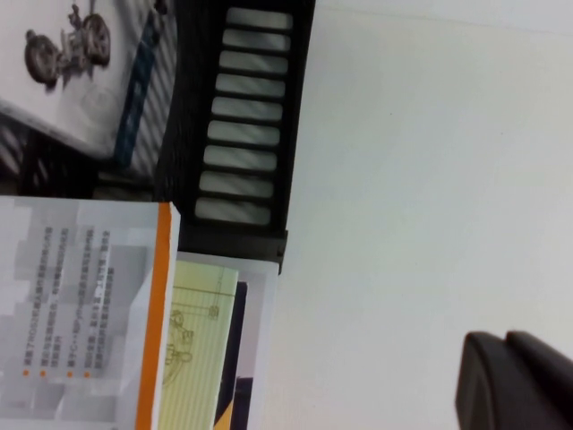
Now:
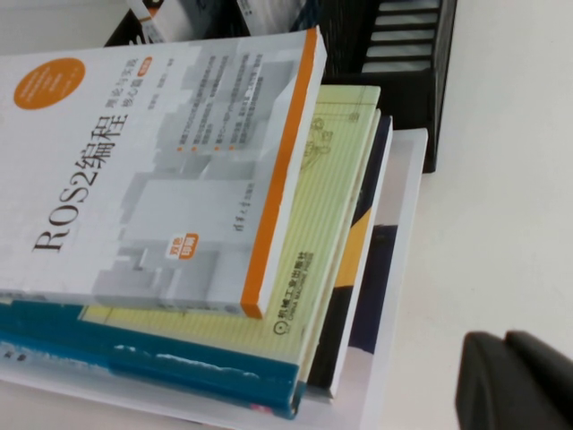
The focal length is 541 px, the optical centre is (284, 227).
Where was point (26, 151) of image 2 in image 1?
out of view
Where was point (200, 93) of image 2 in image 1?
[39, 287]
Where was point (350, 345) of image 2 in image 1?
out of view
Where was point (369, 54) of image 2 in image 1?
[215, 108]
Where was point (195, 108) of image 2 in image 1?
[37, 311]
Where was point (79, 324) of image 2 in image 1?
out of view
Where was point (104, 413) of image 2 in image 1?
out of view
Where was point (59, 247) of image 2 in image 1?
out of view
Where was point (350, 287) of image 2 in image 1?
out of view
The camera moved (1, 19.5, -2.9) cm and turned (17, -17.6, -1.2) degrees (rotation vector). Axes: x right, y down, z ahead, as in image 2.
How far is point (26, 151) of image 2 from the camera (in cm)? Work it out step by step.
In image 1: out of view, so can't triangulate
Estimated depth ≈ 31.9 cm
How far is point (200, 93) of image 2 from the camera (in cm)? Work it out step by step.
In image 1: (39, 287)
Lens distortion: small
Corrected for the turn = (39, 287) rotated by (-17, 17.6, 1.2) degrees = (207, 445)
Disparity in y = 445 - 93 = 352 px
Pixels from centre = 445 - 227 = 218 px
Depth = (focal length × move down - pixels from centre × move ahead) / disparity = (541 × 19.5 - 218 × (-2.9)) / 352 = (10549.5 - (-632.2)) / 352 = 11181.7 / 352 = 31.8 cm
